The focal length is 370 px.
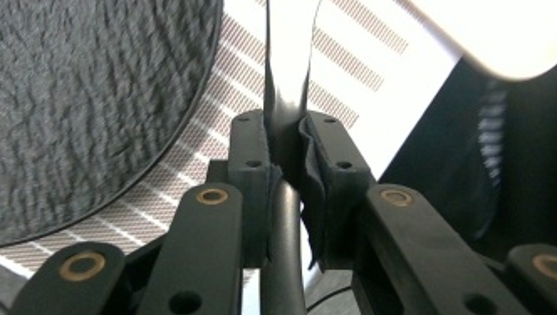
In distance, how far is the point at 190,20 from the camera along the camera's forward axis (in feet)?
0.49

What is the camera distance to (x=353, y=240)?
8.3 centimetres

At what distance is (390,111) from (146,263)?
15.8 centimetres

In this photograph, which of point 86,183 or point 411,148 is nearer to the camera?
point 86,183

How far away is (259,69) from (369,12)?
0.06m

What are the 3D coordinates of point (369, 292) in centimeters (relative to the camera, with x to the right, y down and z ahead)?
(1.9, 2.8, 7.6)

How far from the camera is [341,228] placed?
0.266ft

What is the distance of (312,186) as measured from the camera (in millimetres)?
85

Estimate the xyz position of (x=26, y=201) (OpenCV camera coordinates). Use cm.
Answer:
(-10.6, 1.9, 14.6)

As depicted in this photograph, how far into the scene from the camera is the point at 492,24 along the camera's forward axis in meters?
0.20

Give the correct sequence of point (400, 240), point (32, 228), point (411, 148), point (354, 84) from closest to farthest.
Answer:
1. point (400, 240)
2. point (32, 228)
3. point (354, 84)
4. point (411, 148)

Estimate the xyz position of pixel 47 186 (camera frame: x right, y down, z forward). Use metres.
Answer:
(-0.097, 0.012, 0.147)

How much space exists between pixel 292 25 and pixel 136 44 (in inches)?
3.60

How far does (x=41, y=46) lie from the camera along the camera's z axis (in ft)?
0.48

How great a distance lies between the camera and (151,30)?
5.90 inches

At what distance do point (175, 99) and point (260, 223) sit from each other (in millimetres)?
87

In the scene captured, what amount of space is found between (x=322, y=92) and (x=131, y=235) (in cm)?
11.8

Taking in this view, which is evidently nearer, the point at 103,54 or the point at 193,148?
the point at 103,54

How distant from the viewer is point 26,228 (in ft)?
0.48

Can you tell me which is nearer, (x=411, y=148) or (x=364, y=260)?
(x=364, y=260)

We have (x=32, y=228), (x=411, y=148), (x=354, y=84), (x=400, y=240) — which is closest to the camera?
(x=400, y=240)

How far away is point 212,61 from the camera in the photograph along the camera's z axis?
0.15 metres

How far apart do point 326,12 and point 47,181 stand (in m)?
0.15
